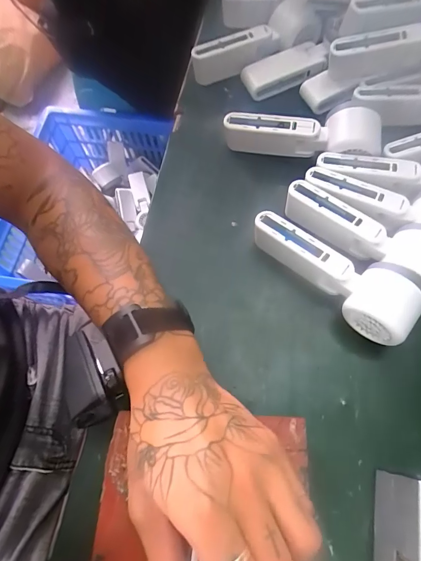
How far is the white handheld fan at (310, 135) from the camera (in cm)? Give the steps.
Endpoints: (224, 135), (381, 131)
Physical span: about 17.0 cm
Span in the image = sqrt((381 - 224)^2 + (135 - 131)^2) = 157 px
Focal length: about 360 px
Depth = focal length * physical span / span in the image = 360 * 17.0 / 157 = 39.0 cm
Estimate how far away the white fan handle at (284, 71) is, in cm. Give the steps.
Endpoints: (243, 83), (328, 47)
Physical span: about 11.3 cm
Span in the image = sqrt((328 - 243)^2 + (83 - 47)^2) = 92 px
Depth = focal length * physical span / span in the image = 360 * 11.3 / 92 = 44.2 cm
